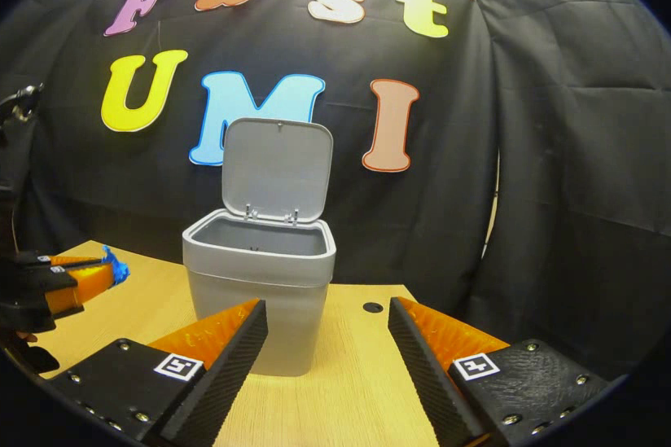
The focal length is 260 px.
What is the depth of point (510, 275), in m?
0.59
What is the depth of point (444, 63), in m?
0.70
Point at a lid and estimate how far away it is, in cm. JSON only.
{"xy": [278, 155], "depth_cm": 44.5}
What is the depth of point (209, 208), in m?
0.67
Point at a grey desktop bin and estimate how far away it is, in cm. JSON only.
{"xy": [274, 210], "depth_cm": 47.8}
